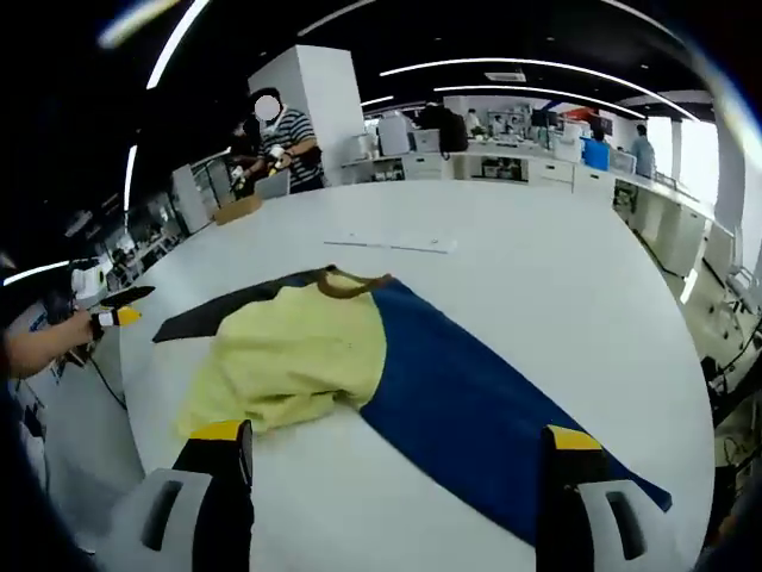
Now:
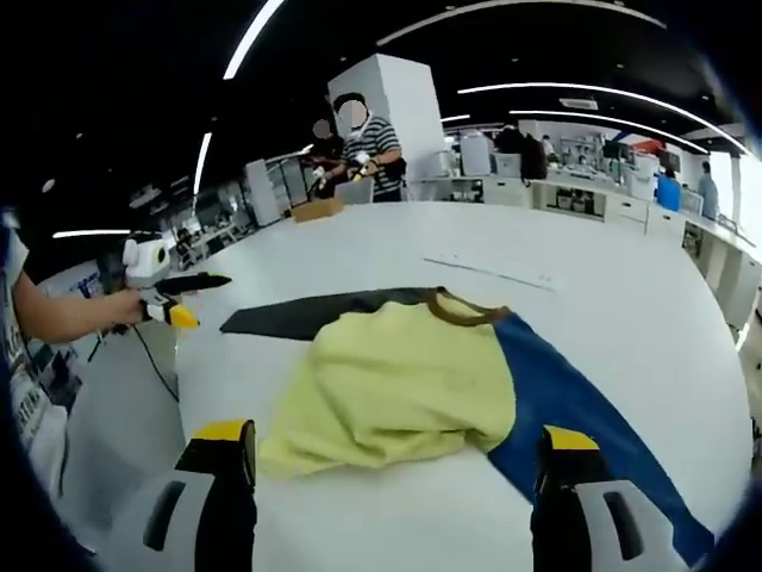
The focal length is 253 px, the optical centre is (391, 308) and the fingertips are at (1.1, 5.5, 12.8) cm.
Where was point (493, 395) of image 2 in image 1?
[365, 356]
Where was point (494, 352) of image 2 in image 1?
[372, 317]
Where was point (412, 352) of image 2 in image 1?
[297, 328]
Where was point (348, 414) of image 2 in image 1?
[237, 389]
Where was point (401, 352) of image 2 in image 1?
[287, 329]
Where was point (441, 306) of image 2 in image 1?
[328, 283]
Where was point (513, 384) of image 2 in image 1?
[386, 344]
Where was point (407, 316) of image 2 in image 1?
[299, 297]
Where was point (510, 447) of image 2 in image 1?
[380, 403]
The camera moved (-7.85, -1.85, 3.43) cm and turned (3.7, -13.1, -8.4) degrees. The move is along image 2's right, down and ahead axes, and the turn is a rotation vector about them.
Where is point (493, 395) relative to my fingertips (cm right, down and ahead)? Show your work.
Same point in image 1: (365, 356)
Lens distortion: too large to triangulate
Estimated depth ≈ 23.0 cm
Right of the camera ≈ 10.3 cm
Down from the camera ≈ 8.7 cm
Offset = (right, down, depth) - fingertips = (10.3, 8.7, 23.0) - (1.1, 5.5, 12.8) = (9.2, 3.2, 10.2) cm
Would closing now pinch that exact spot? no
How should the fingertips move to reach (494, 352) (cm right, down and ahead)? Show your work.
Same point in image 1: (372, 317)
Lens distortion: too large to triangulate
Estimated depth ≈ 28.3 cm
Right of the camera ≈ 12.4 cm
Down from the camera ≈ 5.2 cm
Offset = (right, down, depth) - fingertips = (12.4, 5.2, 28.3) - (1.1, 5.5, 12.8) = (11.3, -0.3, 15.5) cm
Would closing now pinch that exact spot? no
